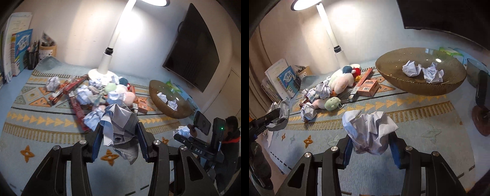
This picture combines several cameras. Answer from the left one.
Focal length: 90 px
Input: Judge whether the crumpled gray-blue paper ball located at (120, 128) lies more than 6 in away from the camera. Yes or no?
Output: No
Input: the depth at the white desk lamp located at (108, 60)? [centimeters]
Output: Depth: 39.0 cm.
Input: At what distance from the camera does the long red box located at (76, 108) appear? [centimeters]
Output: Estimated at 23.1 cm.
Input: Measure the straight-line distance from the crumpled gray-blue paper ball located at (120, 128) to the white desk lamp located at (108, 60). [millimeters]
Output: I'd say 363 mm.
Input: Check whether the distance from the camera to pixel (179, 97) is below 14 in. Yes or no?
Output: No
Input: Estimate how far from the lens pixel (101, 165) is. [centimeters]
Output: Estimated at 16.1 cm.
